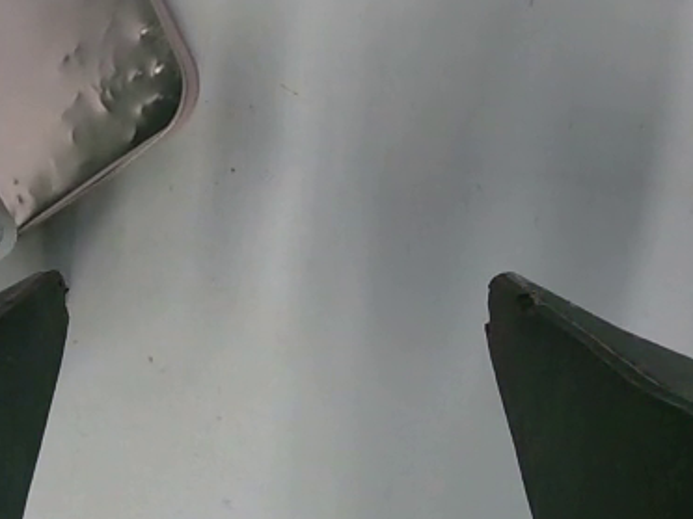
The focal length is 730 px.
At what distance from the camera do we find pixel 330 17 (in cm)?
25.3

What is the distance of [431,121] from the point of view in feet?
0.808

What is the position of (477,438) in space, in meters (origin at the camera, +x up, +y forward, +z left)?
(-0.060, 0.256, -0.044)

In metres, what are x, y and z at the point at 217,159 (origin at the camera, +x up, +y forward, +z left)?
(0.039, 0.276, 0.050)

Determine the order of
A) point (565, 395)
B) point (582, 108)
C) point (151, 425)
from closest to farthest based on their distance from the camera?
point (565, 395)
point (582, 108)
point (151, 425)

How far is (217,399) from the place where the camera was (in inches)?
11.43

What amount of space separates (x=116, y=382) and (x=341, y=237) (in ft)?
0.399

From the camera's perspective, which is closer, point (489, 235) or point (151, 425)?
point (489, 235)

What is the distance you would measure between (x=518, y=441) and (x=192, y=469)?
0.635 feet

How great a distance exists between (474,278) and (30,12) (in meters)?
0.217

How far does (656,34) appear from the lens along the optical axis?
8.65 inches

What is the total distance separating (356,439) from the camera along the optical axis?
27.2 centimetres

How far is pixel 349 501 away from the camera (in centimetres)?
27.6

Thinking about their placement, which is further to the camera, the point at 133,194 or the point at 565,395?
the point at 133,194

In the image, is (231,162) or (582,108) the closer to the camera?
(582,108)

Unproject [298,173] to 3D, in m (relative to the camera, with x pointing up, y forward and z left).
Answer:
(0.031, 0.265, 0.018)

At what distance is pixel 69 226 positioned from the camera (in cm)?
30.5

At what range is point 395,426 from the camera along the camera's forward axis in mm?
266

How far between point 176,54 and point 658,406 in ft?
0.759

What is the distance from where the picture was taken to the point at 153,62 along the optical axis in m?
0.277

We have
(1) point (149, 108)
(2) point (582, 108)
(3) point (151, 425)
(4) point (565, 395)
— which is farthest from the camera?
(3) point (151, 425)

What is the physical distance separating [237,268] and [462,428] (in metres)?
0.100

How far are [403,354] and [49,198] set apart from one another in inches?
6.52
